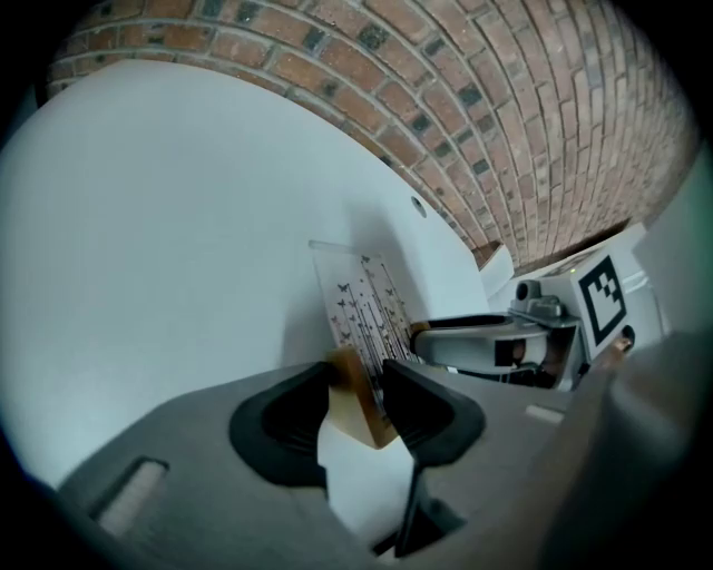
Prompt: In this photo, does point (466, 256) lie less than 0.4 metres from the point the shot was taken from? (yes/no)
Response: No.

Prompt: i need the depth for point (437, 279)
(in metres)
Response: The depth is 0.280 metres.

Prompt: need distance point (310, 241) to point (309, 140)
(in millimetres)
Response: My estimate is 168 millimetres.

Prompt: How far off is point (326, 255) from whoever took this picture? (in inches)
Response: 5.6 inches from the camera.

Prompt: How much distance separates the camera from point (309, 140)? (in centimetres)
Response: Depth: 18.5 centimetres.

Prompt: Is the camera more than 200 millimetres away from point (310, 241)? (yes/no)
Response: No.

